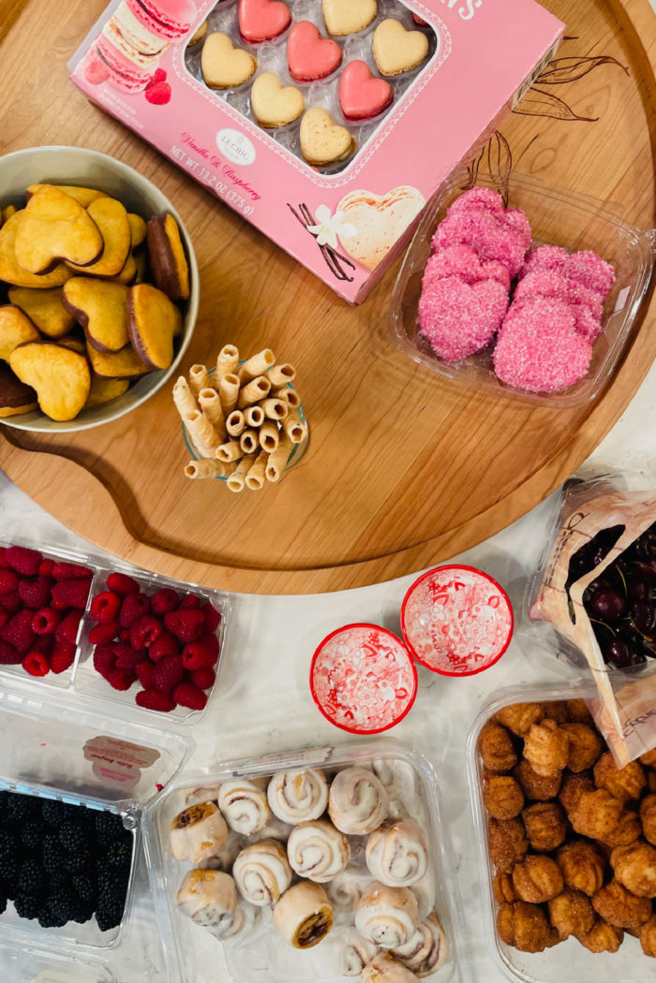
the pink heart cookie seen at (460, 315) grip opening ... 0.056 m
true width of the red-rimmed plastic container seen at (363, 679) ... 0.076 m
the mini cinnamon roll seen at (397, 853) aperture needed ... 0.046 m
the pink sugar-coated cookie seen at (541, 347) real width ... 0.058 m
distance from the red-rimmed plastic container seen at (363, 679) to the pink sugar-coated cookie seen at (541, 347) ... 0.276 m
